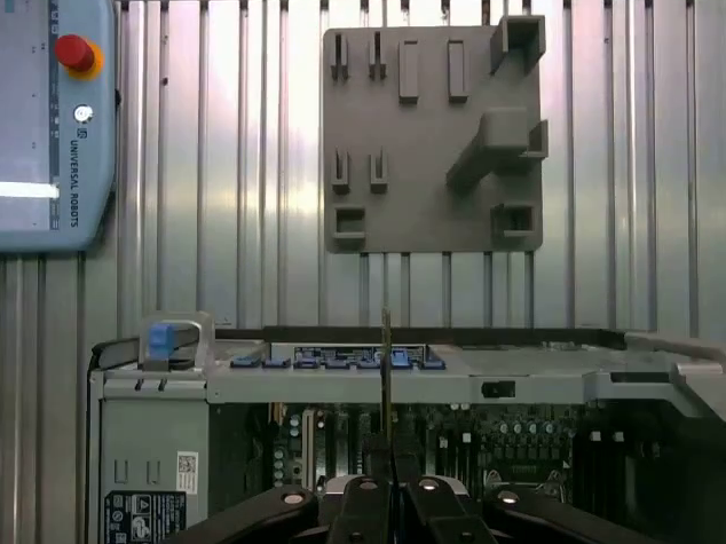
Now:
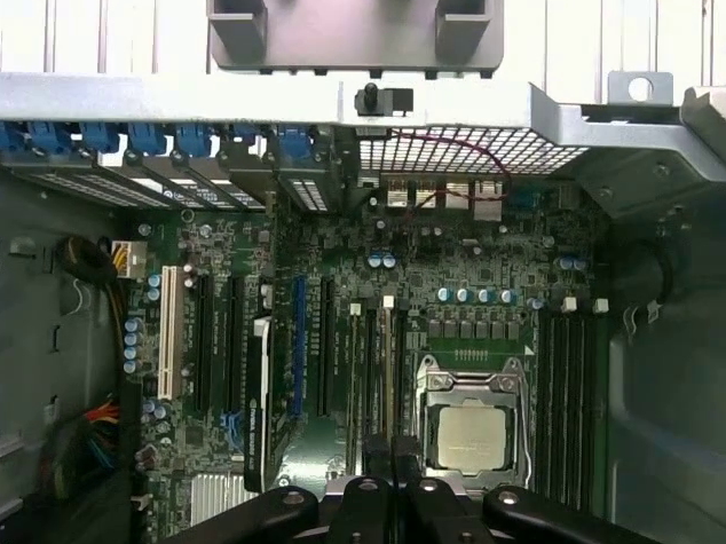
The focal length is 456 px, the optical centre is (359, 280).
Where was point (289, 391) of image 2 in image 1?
hidden
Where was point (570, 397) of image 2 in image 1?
[597, 499]
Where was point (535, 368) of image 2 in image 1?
[571, 477]
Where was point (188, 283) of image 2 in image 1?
[320, 424]
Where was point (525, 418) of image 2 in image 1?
hidden
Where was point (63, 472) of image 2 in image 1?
out of view
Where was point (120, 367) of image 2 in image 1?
[269, 482]
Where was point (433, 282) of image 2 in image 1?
[495, 416]
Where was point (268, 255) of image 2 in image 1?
hidden
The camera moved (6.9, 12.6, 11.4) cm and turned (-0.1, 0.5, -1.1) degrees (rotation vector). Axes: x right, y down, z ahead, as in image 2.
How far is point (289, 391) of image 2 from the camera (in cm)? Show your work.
Same point in image 1: hidden, so can't triangulate
Depth by eye ≈ 26.8 cm
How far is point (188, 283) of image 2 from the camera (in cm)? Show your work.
Same point in image 1: (320, 424)
Lens distortion: small
Without the rotation = (320, 424) rotated by (0.1, -0.5, 1.1) degrees = (313, 422)
Shift in y = 422 - 283 = 139 px
Pixels from centre = 422 - 280 = 142 px
Depth = (focal length × move down - pixels from centre × move ahead) / shift = (456 × 12.6 - 142 × 11.4) / 139 = (5745.6 - 1618.8) / 139 = 4126.8 / 139 = 29.7 cm
